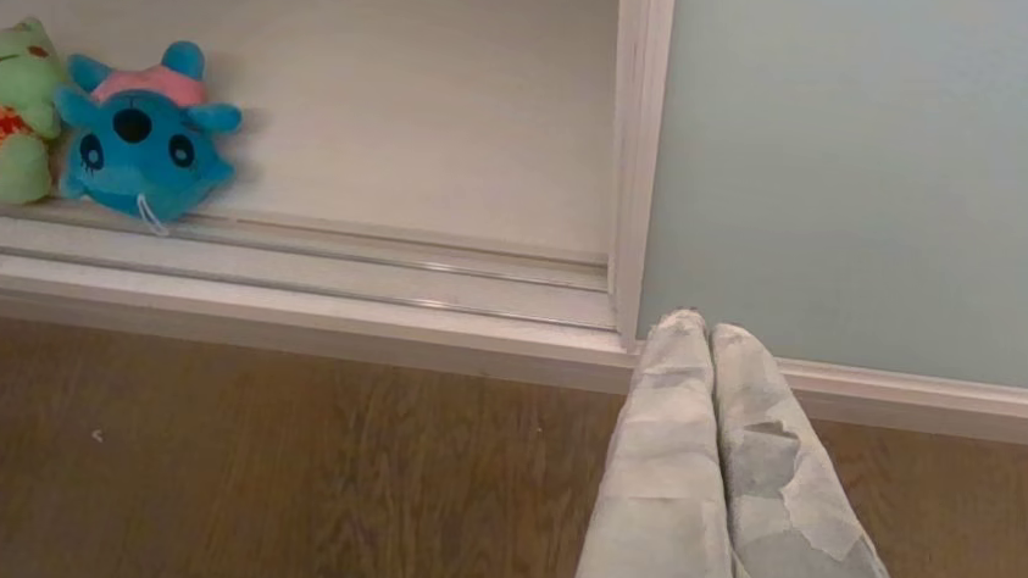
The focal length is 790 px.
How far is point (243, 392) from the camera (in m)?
0.768
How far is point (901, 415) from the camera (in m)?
0.816
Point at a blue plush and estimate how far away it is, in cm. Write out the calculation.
Pixel: (146, 168)
Opposite edges: (119, 210), (158, 91)
Apparent size = sqrt((158 - 119)**2 + (210 - 91)**2) = 125 px
True size ~ 11.3 cm
Depth = focal length * true size / apparent size = 790 * 11.3 / 125 = 71.4 cm
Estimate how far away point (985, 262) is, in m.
0.578
